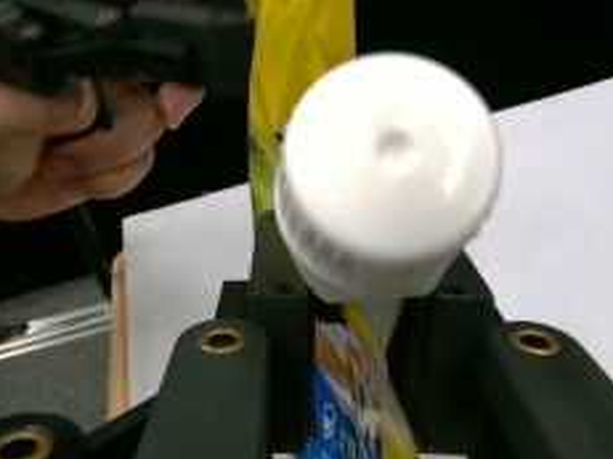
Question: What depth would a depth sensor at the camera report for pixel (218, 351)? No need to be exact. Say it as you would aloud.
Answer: seven centimetres

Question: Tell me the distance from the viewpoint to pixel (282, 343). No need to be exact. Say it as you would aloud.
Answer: eight centimetres

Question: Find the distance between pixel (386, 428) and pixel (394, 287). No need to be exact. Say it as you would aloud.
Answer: three centimetres

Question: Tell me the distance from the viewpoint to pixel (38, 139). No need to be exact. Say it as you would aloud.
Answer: twenty-two centimetres

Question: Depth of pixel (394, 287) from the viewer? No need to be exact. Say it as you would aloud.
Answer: seven centimetres

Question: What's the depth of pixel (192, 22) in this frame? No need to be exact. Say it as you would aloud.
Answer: sixteen centimetres

